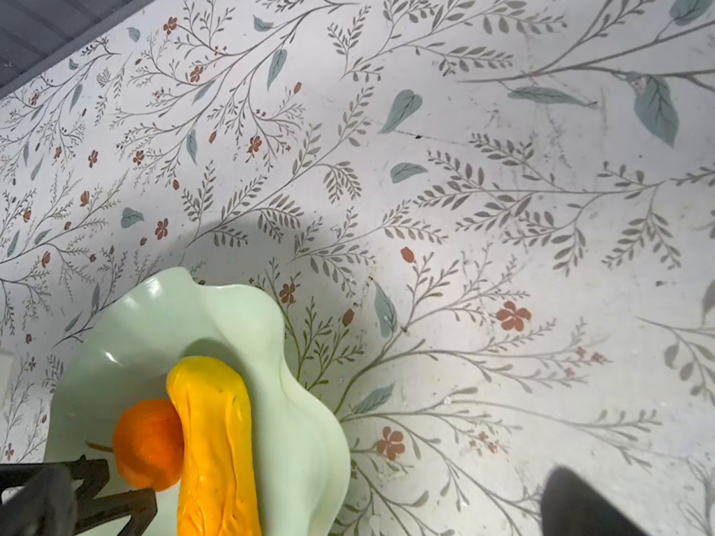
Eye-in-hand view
Operator: What distance is the small round orange at (147, 443) from the camera at, in cm?
Robot: 28.0 cm
Operator: Let me check the distance from the small round orange at (147, 443) to the surface at (271, 115). Use cm.
Robot: 22.4 cm
Operator: Roughly how much farther back than the surface at (586, 336) is the surface at (429, 80), in cm?
Robot: 5.7 cm
Operator: What depth does the camera see the surface at (251, 84) at, in cm?
Robot: 35.8 cm
Operator: What's the distance from my viewpoint to the surface at (352, 105), in cm?
Robot: 31.0 cm
